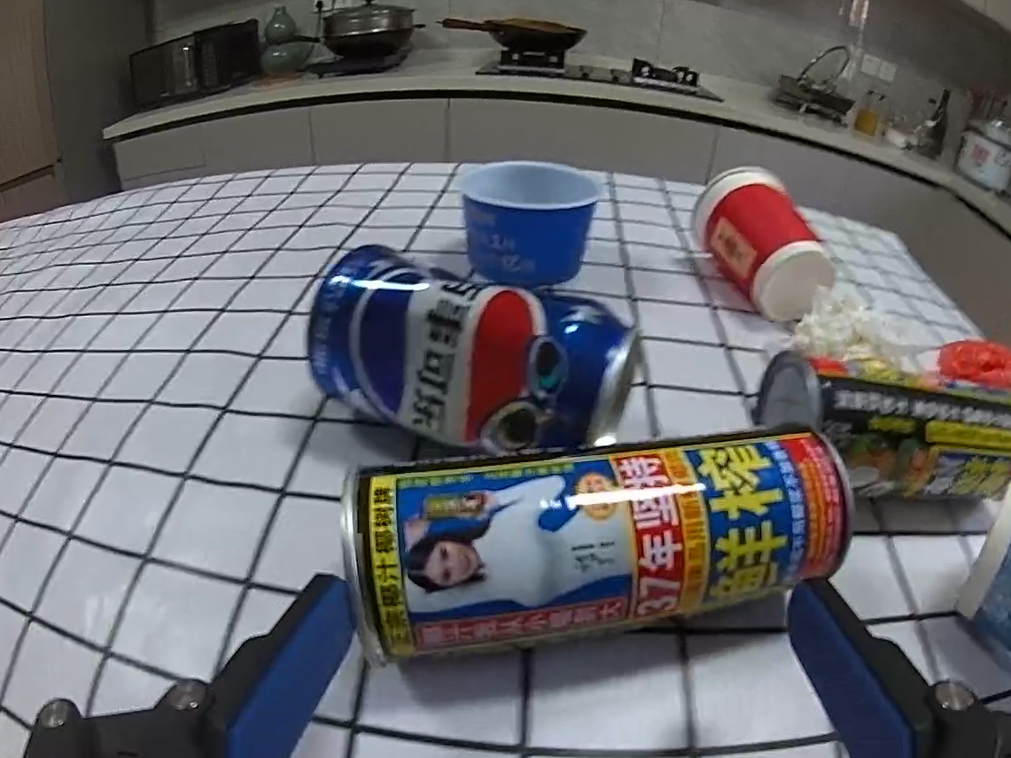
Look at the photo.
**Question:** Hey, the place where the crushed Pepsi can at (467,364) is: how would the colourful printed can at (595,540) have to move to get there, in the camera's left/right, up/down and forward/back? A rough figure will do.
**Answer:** Left by 4 cm, up by 4 cm, forward by 4 cm

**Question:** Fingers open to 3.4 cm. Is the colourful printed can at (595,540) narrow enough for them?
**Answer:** No

